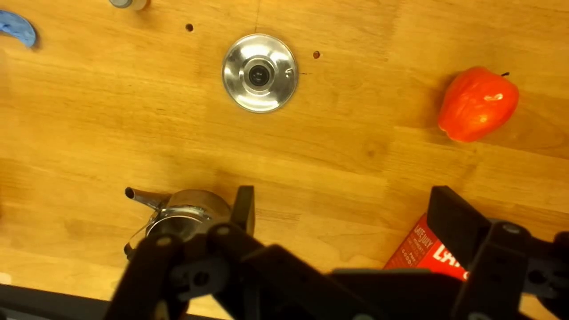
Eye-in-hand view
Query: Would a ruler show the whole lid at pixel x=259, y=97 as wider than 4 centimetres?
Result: yes
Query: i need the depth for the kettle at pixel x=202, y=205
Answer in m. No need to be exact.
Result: Around 0.42 metres.
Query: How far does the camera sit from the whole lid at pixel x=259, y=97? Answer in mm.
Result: 407 millimetres.
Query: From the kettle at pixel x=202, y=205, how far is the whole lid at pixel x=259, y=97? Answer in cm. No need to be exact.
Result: Best guess: 16 centimetres.
